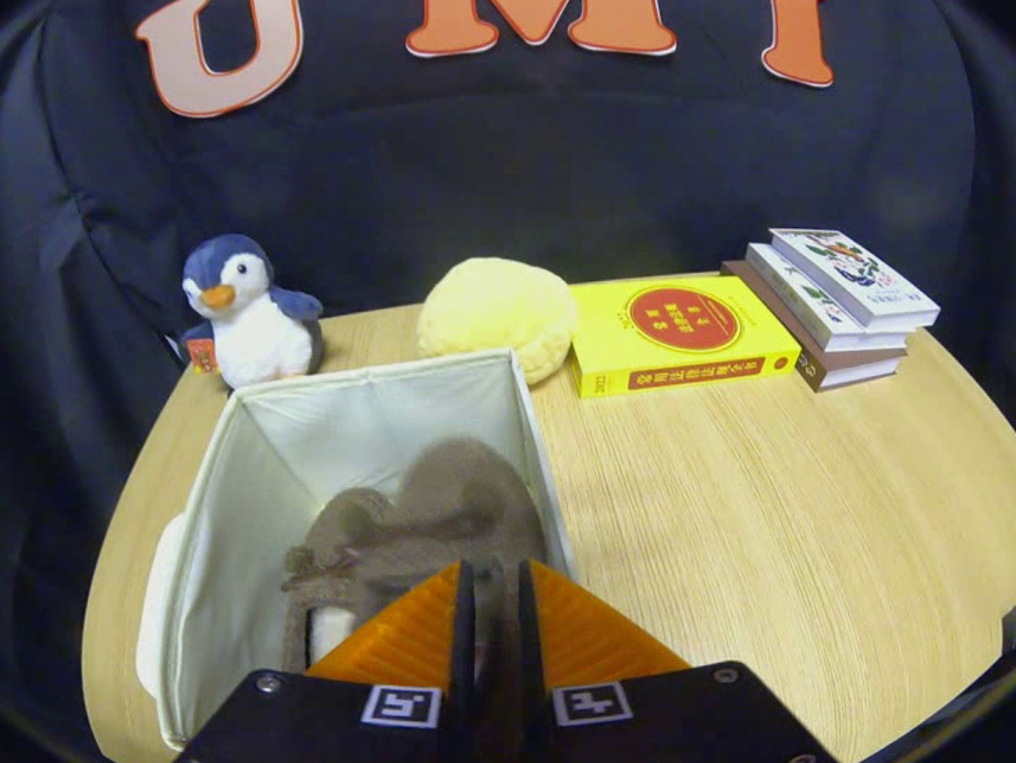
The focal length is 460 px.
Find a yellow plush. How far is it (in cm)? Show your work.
Position in the image: (497, 302)
Edge pixels: (427, 297), (573, 334)
Size in pixels = √((573 − 427)² + (334 − 297)²) = 151 px
Physical size ≈ 14.4 cm
Distance = focal length × physical size / size in pixels = 460 × 14.4 / 151 = 43.9 cm
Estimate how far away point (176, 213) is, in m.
0.583
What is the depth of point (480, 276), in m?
0.420
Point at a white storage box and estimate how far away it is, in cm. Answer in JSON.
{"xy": [323, 435], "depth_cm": 30.2}
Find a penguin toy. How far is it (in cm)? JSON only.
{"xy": [262, 326], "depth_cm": 43.3}
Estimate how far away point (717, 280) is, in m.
0.536
